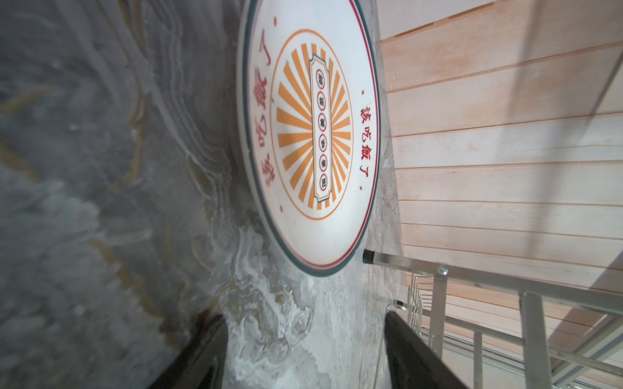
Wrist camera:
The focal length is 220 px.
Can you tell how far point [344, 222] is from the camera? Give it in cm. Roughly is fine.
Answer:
18 centimetres
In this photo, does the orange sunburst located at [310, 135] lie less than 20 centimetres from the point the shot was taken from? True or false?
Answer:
true
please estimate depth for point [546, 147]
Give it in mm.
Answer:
304 millimetres
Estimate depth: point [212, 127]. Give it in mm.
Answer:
87 millimetres
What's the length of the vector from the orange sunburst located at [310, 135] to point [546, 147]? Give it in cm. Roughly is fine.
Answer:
37 centimetres
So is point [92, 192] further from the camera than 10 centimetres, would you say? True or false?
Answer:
false
